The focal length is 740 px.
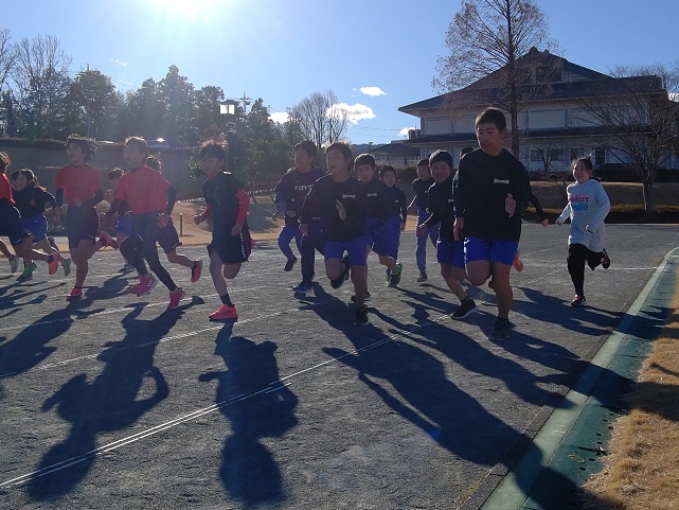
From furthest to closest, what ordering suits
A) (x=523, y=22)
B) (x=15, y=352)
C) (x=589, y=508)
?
(x=523, y=22)
(x=15, y=352)
(x=589, y=508)

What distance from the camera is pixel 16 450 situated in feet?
12.3

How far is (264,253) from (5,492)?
16537 millimetres

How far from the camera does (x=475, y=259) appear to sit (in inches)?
268

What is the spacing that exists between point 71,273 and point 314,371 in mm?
9907

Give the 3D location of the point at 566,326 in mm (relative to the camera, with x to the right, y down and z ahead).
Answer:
(2272, 711, 7614)

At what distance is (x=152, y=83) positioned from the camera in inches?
2980

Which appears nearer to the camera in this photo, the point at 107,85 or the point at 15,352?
the point at 15,352

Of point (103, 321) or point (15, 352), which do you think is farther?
point (103, 321)

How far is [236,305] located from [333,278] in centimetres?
137

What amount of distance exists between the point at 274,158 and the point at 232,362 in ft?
183

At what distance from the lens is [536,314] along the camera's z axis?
8.46 metres

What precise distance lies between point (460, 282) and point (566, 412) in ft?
12.7

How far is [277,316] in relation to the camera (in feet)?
27.2

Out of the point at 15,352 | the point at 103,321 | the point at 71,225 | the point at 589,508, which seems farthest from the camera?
the point at 71,225

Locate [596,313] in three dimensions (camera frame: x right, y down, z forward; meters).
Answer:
(2.86, 0.65, 8.46)

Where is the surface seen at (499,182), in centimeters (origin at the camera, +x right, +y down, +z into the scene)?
(145, -66, 680)

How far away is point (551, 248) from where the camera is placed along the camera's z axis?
20.7 m

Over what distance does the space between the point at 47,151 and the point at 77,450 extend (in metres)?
54.5

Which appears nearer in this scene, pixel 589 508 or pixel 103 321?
pixel 589 508

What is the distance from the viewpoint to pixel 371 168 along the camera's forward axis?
9972 mm

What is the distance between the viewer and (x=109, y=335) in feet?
23.3

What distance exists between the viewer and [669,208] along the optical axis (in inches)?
1705
